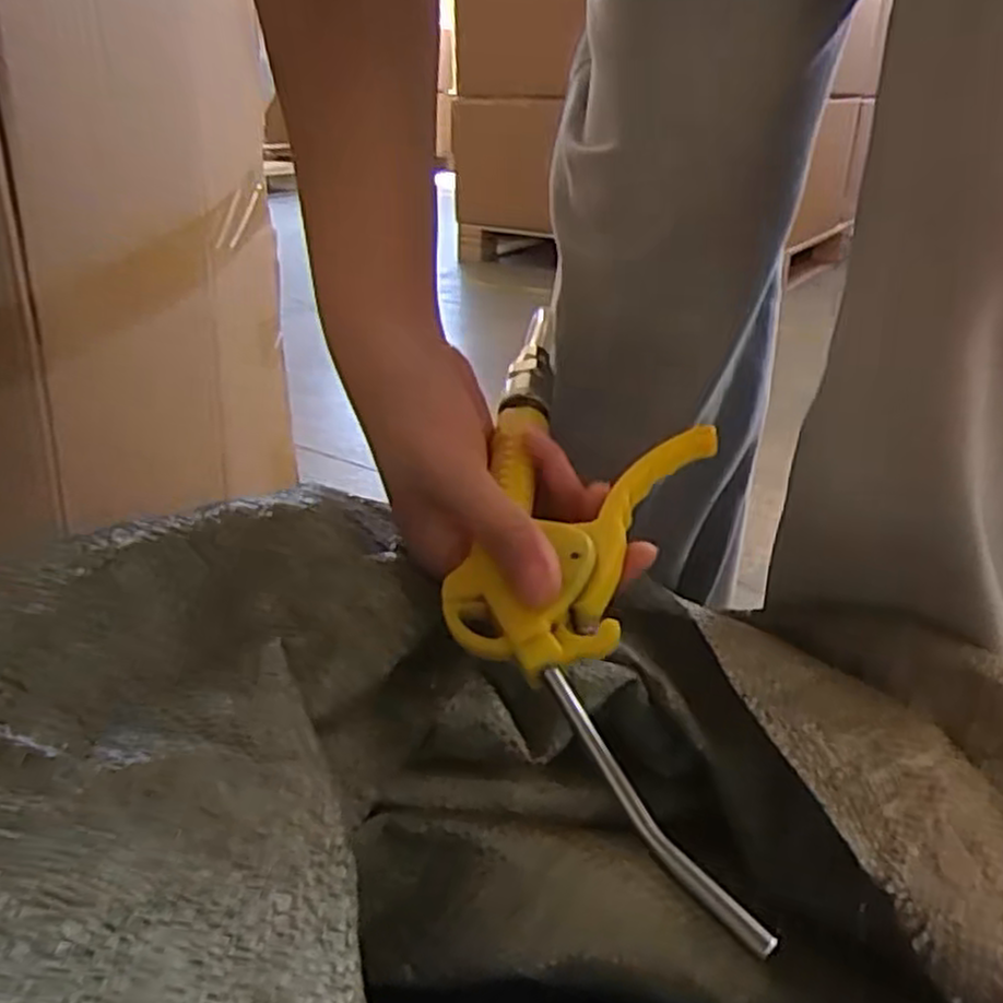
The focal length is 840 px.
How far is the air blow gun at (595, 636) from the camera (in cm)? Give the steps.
Opposite edges: (538, 311), (762, 958)
Real size: about 23.6 cm
Size in pixels = sqrt((762 - 538)^2 + (958 - 311)^2) = 685 px
Distance = focal length * real size / size in pixels = 840 * 23.6 / 685 = 28.9 cm
